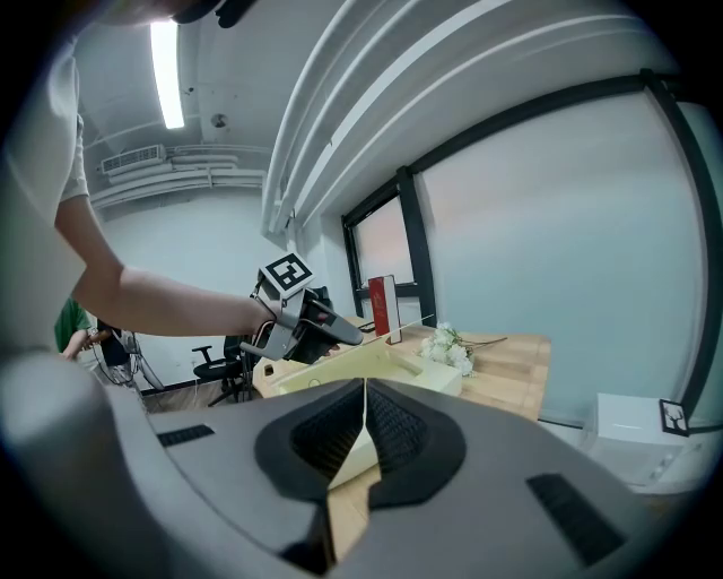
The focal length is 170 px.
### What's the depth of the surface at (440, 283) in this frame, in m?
Roughly 1.115 metres.

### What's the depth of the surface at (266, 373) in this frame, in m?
Roughly 0.544 metres.

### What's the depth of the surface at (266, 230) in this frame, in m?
Roughly 2.136 metres.

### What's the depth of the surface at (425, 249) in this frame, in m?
Roughly 1.115 metres.

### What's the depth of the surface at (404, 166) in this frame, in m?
Roughly 1.045 metres.

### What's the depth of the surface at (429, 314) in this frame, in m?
Roughly 1.123 metres.

